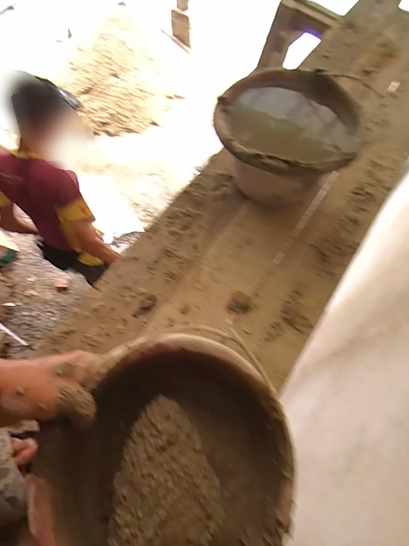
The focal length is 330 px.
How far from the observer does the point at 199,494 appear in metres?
0.31

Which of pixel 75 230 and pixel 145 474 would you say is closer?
pixel 145 474

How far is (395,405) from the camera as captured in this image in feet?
2.80

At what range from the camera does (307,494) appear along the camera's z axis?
37.14 inches

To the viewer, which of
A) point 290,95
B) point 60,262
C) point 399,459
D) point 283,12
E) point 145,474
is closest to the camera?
point 145,474

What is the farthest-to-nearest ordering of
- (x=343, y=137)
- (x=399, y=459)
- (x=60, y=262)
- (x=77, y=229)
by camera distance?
(x=60, y=262) → (x=77, y=229) → (x=399, y=459) → (x=343, y=137)

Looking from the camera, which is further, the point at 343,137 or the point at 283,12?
the point at 283,12

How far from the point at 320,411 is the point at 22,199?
149.1 centimetres

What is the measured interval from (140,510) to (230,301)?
12.85 inches

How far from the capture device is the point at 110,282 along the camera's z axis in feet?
1.88

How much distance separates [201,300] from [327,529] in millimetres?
682

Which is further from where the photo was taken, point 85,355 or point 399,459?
point 399,459

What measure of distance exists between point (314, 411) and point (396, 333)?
1.577 ft

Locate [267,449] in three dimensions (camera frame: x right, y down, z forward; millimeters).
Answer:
(72, 202, 388)

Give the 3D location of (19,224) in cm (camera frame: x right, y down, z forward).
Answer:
(-89.8, -23.5, 154.3)

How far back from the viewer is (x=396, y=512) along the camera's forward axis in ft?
2.13

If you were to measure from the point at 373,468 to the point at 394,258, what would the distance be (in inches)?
42.47

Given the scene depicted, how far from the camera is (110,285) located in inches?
22.47

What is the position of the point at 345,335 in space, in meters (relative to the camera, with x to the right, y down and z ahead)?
(0.679, 0.300, 1.617)

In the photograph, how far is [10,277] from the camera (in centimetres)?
252.9

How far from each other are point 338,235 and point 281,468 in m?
0.43

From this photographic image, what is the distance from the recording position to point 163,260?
599 mm

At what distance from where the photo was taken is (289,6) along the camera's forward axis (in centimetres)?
103.4
